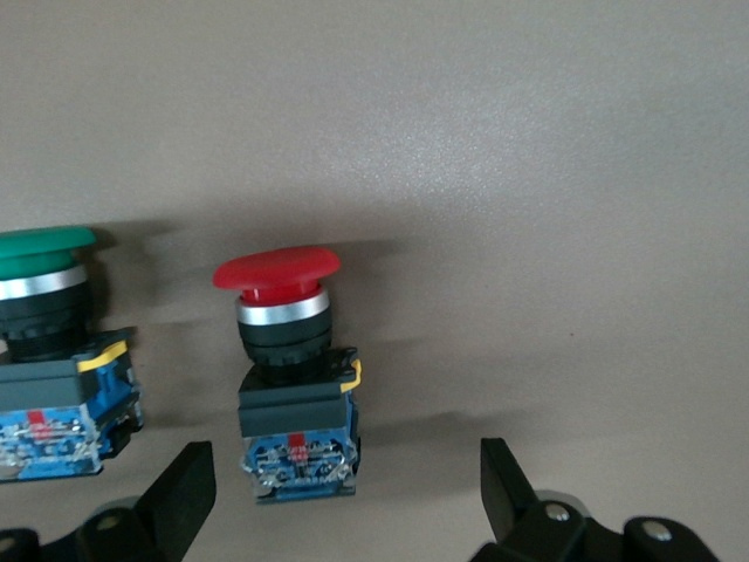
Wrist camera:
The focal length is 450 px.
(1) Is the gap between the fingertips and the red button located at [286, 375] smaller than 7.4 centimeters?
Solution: yes
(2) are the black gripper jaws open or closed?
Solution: open, with a wide gap
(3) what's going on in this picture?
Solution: two push buttons with mushroom-shaped caps, one green and one red, are on a plain surface, with black gripper jaws poking in from the bottom edge.
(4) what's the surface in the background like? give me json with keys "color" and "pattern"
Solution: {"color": "greyish beige", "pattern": "plain"}
